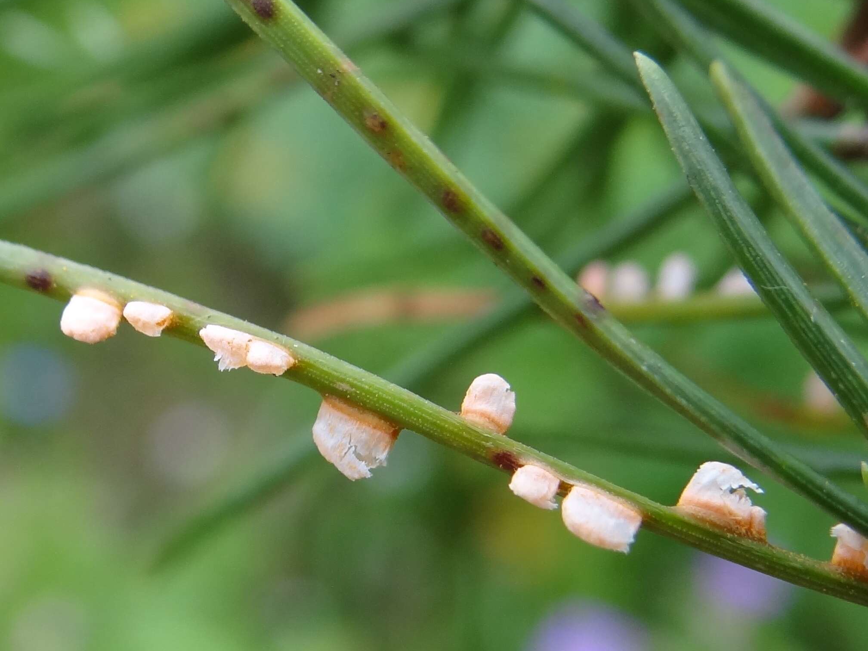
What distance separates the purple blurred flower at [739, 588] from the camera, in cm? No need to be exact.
12 centimetres

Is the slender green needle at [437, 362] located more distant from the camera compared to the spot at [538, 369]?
No

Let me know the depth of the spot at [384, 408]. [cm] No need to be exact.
3 centimetres

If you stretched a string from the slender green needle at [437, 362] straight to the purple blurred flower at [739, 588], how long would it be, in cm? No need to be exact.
8 centimetres

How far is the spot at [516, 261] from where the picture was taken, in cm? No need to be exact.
3 centimetres

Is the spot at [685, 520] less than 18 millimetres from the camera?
No

